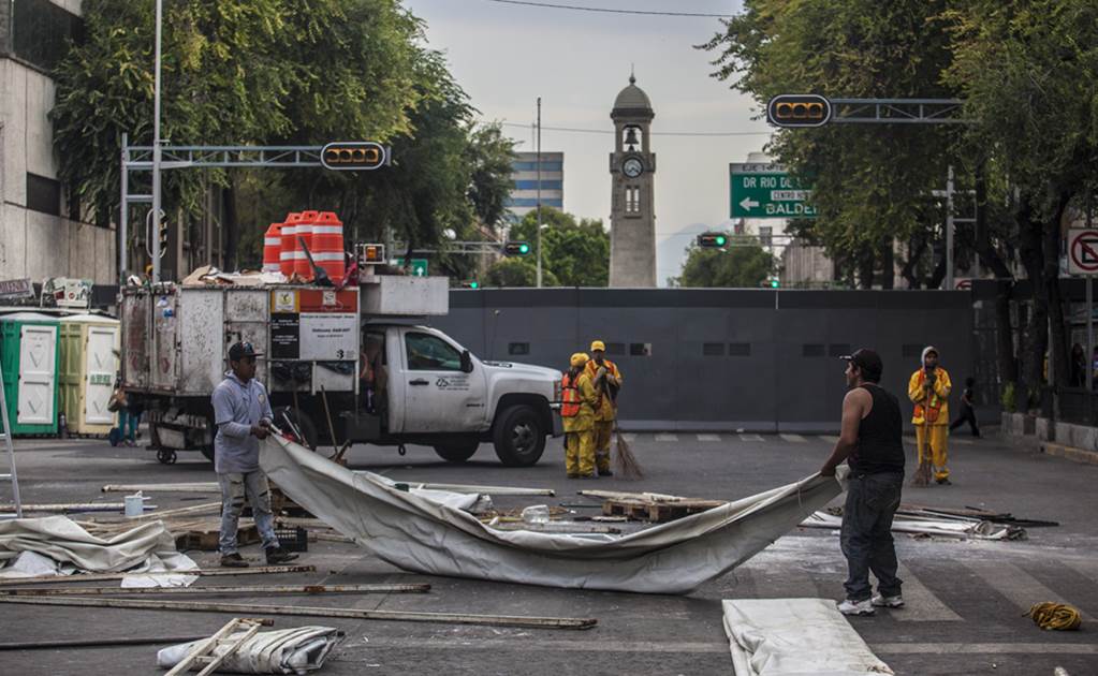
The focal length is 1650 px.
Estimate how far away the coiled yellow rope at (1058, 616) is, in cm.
1057.0
